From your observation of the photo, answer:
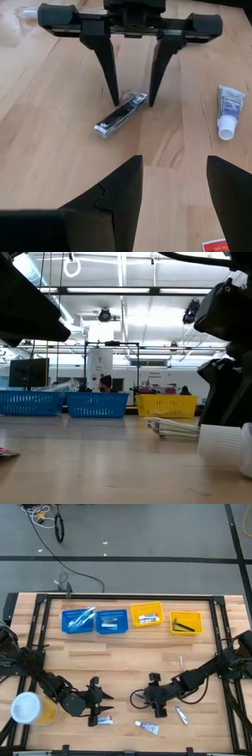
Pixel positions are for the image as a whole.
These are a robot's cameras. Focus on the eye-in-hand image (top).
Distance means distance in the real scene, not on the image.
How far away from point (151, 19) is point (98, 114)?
0.373 ft

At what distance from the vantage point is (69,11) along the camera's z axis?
217mm

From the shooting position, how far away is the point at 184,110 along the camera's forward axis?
26.2 centimetres

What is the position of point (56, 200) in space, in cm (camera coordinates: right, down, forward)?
(-5.5, 6.0, 19.1)

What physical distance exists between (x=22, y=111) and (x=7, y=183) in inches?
3.32

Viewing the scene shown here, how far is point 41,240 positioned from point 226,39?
430 millimetres

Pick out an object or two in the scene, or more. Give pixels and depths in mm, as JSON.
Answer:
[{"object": "white toothpaste tube", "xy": [231, 110], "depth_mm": 231}]

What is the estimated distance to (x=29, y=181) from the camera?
203 mm

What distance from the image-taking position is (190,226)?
176 mm

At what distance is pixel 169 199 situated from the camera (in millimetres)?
191

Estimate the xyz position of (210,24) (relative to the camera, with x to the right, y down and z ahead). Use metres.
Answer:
(0.083, -0.100, 0.215)

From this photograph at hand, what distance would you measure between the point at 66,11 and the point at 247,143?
0.735 feet

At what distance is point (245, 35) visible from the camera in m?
0.397

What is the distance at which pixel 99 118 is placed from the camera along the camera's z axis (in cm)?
25.2

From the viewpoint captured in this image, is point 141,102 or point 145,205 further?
point 141,102

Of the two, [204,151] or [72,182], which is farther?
[204,151]

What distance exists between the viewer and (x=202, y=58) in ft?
1.107

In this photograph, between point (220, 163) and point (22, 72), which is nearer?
point (220, 163)
